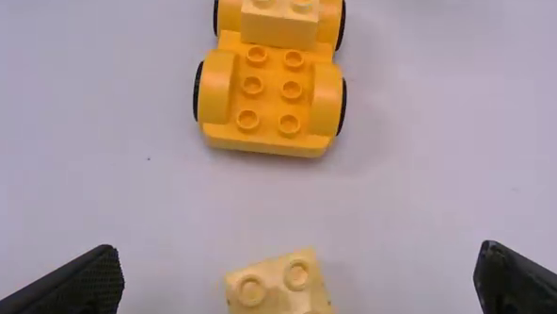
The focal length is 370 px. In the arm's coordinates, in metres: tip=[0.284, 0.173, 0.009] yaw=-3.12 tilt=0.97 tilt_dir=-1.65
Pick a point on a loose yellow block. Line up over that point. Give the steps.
Loose yellow block: pixel (282, 305)
Going straight down, the gripper lands at: (285, 279)
Error right in the picture: about -0.001 m
Error up in the picture: about -0.007 m
Picture right, in the arm's axes = (cos(yaw), sin(yaw)) = (cos(-3.12), sin(-3.12)) = (-1.000, -0.022)
Picture up, in the arm's axes = (-sin(yaw), cos(yaw)) = (0.022, -1.000)
Move = error right * picture right + error up * picture up = -0.001 * (-1.000, -0.022) + (-0.007) * (0.022, -1.000) = (0.001, 0.007) m
Goal = tip + move = (0.284, 0.173) + (0.001, 0.007) = (0.285, 0.180) m
Length of the move = sqrt(0.001^2 + 0.007^2) = 0.007 m
Lined up before moving (within 0.02 m)? 0.007 < 0.02, so yes
